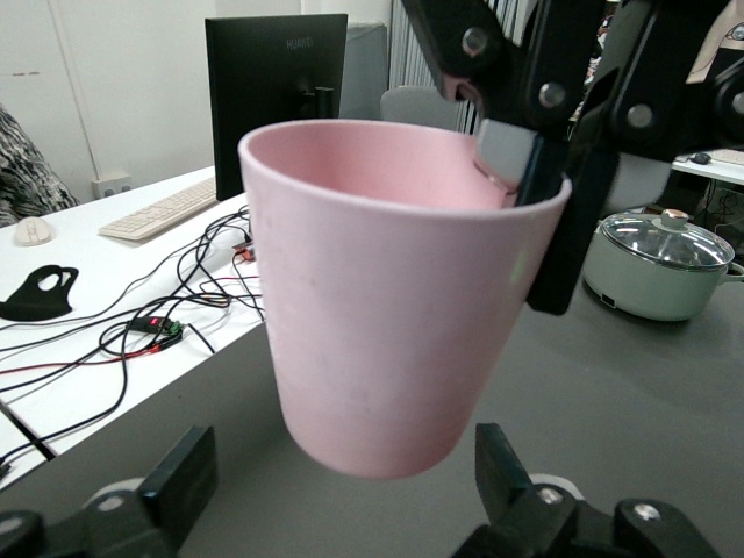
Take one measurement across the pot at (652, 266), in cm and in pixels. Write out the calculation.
Real size ≈ 21.5 cm
Edge pixels: (663, 212), (663, 320)
Size in pixels = 320 - 212 = 108 px
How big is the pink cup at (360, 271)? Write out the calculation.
Real size ≈ 13.0 cm
Edge pixels: (292, 434), (422, 127)
Size in pixels = √((422 - 292)² + (434 - 127)²) = 333 px
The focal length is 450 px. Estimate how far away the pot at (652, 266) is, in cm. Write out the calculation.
Depth = focal length × real size / size in pixels = 450 × 21.5 / 108 = 89.6 cm
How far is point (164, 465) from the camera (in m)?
0.123
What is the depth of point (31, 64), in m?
1.778
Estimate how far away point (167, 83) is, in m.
2.258
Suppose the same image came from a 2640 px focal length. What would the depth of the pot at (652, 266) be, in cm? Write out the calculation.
Depth = focal length × real size / size in pixels = 2640 × 21.5 / 108 = 525.6 cm
